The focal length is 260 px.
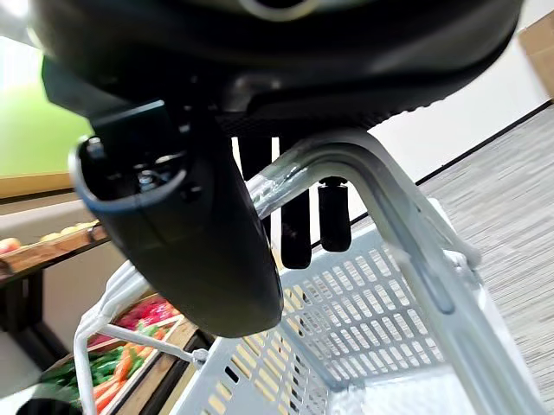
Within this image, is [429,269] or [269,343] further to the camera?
[269,343]

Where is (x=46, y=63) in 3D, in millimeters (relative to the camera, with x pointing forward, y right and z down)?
(49, -44, -29)

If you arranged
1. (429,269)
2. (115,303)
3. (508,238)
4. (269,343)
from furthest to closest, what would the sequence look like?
(508,238) → (269,343) → (115,303) → (429,269)

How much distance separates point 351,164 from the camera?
75mm

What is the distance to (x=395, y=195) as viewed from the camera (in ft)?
0.248

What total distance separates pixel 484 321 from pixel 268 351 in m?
0.279

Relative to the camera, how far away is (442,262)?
0.076m

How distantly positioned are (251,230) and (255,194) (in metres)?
0.017

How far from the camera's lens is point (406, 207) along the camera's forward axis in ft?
0.248

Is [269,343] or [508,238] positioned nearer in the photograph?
[269,343]

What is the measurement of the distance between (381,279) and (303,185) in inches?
11.45

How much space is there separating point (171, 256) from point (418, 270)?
6.6 cm

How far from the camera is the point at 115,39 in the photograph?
43 millimetres

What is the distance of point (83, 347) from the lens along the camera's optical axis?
199 mm

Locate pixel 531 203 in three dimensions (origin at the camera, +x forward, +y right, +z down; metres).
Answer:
(1.309, 1.291, -0.063)

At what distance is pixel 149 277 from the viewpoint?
0.200 feet

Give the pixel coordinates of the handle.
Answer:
(381, 216)

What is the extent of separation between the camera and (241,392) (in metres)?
0.292
